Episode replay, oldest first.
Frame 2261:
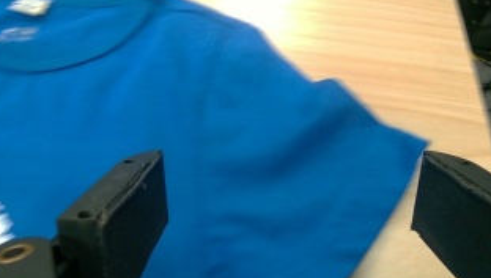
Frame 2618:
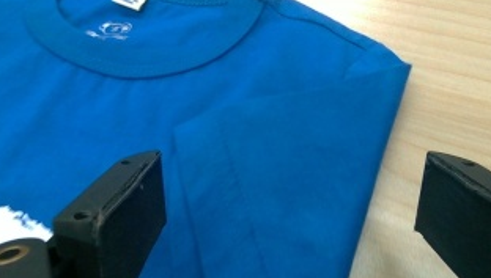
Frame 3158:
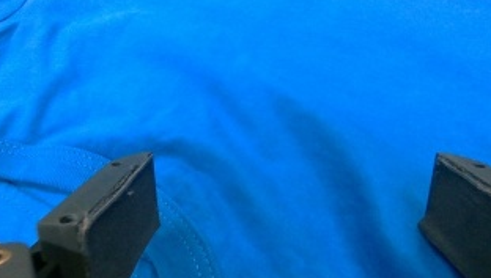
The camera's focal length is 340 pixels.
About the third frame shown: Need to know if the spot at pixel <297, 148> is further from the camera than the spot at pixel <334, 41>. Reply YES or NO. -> NO.
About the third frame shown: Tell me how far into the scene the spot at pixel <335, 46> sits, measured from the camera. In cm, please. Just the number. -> 15.8
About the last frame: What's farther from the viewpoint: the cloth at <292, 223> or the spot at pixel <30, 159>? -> spot at pixel <30, 159>
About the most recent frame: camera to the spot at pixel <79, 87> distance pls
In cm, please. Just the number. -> 15.7
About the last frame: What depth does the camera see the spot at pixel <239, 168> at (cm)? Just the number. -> 12.5
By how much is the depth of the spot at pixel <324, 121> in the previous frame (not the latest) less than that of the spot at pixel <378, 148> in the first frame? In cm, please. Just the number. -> 2.4
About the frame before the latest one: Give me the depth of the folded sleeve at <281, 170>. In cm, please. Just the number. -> 12.2
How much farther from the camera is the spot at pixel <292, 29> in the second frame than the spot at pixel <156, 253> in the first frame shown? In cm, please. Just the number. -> 3.6
